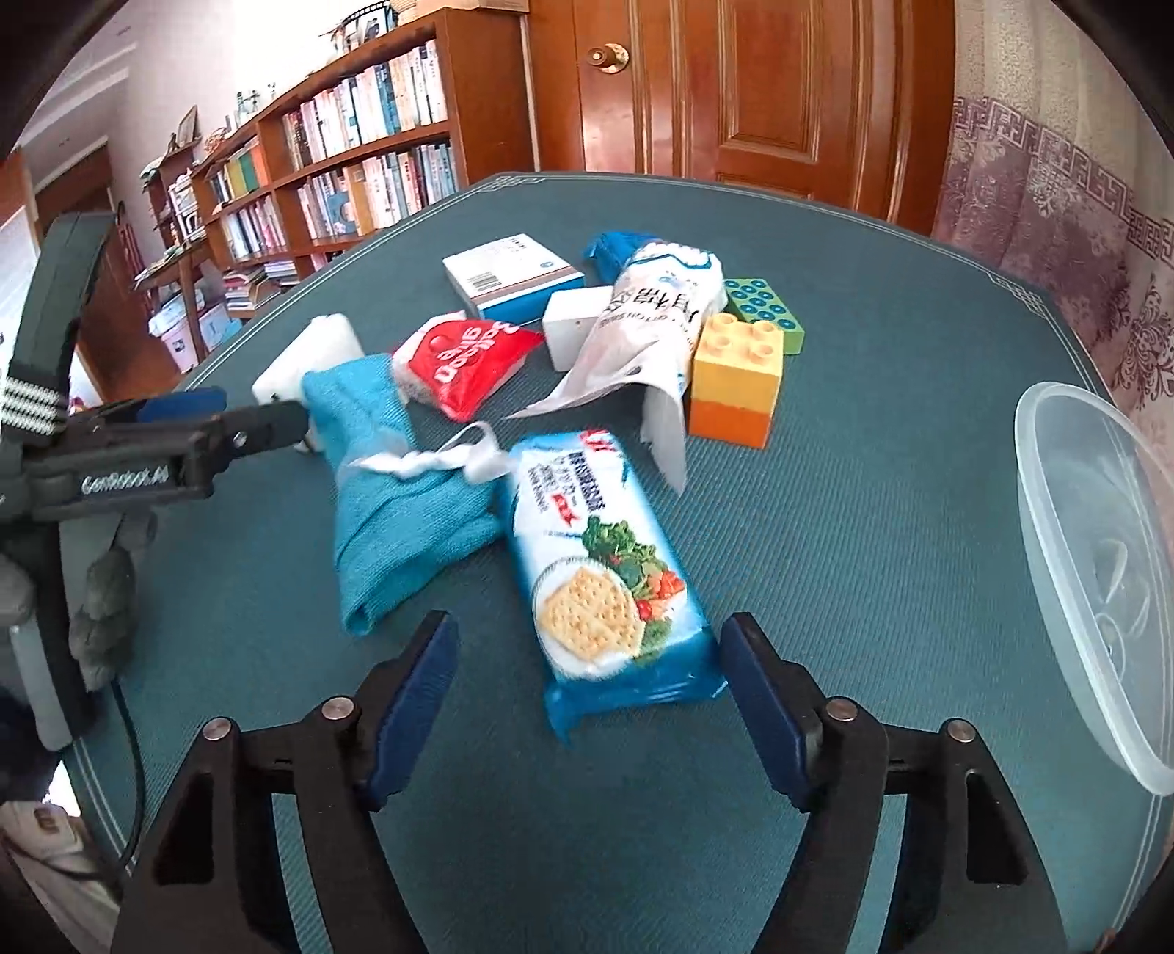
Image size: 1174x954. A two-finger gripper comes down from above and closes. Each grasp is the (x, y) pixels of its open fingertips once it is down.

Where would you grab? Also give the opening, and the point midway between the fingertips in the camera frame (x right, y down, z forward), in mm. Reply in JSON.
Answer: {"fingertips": [[304, 476], [455, 442]], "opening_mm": 72, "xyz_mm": [-87, -15, 166]}

